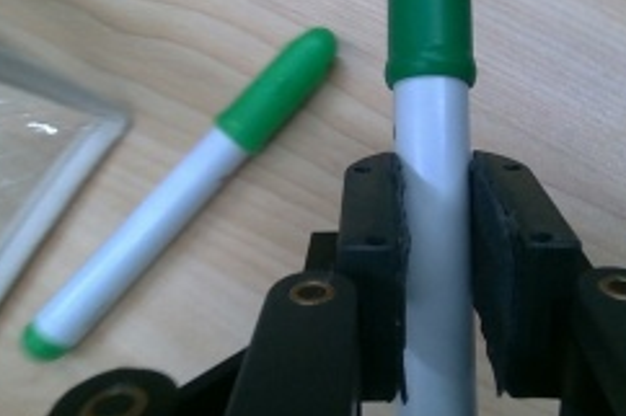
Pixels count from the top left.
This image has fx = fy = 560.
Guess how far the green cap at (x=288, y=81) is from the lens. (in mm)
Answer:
178mm
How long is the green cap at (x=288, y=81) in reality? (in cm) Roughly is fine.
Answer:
4cm
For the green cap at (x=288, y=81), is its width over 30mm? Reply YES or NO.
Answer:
NO
